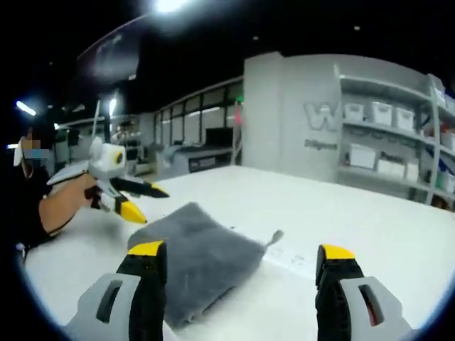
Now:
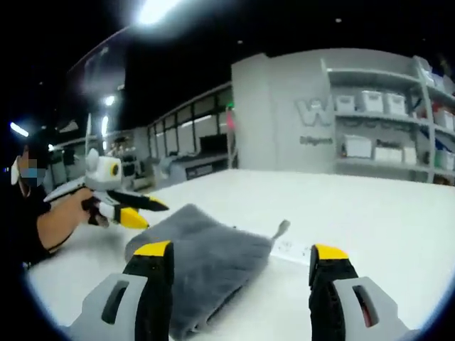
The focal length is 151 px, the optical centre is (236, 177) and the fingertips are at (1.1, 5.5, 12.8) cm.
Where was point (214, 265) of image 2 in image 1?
[212, 265]
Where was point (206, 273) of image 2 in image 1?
[204, 272]
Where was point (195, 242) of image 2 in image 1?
[195, 241]
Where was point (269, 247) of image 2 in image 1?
[262, 253]
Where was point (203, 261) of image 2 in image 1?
[202, 260]
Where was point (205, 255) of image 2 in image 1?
[204, 255]
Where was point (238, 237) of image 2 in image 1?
[235, 240]
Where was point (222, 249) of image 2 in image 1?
[220, 250]
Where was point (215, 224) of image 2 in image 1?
[215, 225]
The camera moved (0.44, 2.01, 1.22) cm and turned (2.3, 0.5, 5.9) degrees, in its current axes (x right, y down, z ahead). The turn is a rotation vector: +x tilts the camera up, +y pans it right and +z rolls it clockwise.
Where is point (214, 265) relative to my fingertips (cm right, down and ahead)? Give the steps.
Match in image 1: (212, 265)
Lens distortion: too large to triangulate
Depth by eye ≈ 14.4 cm
Right of the camera ≈ -2.4 cm
Down from the camera ≈ 9.7 cm
From the fingertips = (right, down, depth) - fingertips = (-2.4, 9.7, 14.4) - (1.1, 5.5, 12.8) = (-3.5, 4.2, 1.6) cm
Between the fingers? no
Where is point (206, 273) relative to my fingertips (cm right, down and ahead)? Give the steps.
Match in image 1: (204, 272)
Lens distortion: too large to triangulate
Depth by eye ≈ 13.4 cm
Right of the camera ≈ -3.2 cm
Down from the camera ≈ 10.2 cm
From the fingertips = (right, down, depth) - fingertips = (-3.2, 10.2, 13.4) - (1.1, 5.5, 12.8) = (-4.3, 4.7, 0.6) cm
Between the fingers? no
